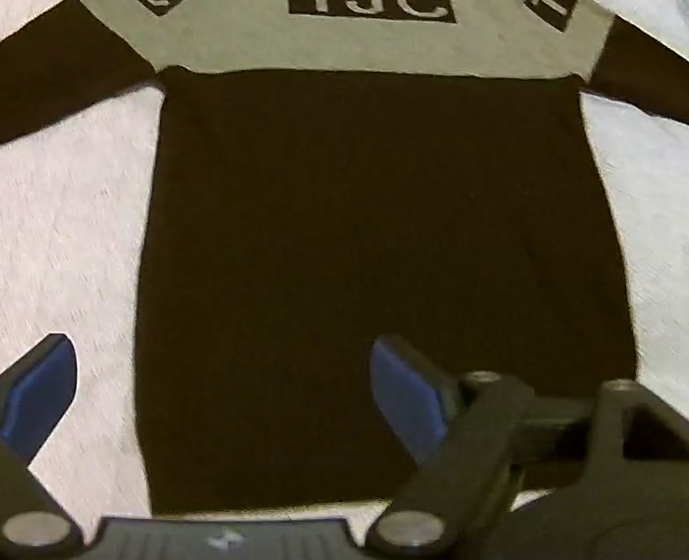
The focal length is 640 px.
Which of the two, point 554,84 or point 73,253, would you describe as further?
point 554,84

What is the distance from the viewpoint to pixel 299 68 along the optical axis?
0.515m

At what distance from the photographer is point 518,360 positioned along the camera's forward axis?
444 millimetres

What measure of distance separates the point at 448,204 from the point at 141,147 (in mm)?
240

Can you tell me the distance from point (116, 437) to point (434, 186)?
294 millimetres

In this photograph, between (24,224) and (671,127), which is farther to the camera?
(671,127)

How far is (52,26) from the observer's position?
1.625 feet

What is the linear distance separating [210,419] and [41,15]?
391 millimetres

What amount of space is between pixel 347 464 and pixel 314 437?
0.028 meters

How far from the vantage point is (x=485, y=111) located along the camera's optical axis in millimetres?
522

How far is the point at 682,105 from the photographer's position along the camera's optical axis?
56.7 centimetres

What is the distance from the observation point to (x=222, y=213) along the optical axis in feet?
1.476

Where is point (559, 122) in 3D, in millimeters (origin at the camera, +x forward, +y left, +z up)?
(530, -193, 133)

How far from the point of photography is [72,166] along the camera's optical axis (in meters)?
0.451

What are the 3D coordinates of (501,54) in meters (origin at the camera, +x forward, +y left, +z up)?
(0.555, -0.151, 0.204)

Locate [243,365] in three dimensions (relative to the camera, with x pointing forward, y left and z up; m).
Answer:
(0.416, 0.066, -0.057)

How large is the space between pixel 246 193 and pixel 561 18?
1.246 ft

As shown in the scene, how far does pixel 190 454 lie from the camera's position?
0.392 m

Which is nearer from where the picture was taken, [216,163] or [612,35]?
[216,163]

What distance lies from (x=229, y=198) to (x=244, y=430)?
6.57 inches

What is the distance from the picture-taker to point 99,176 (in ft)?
1.481
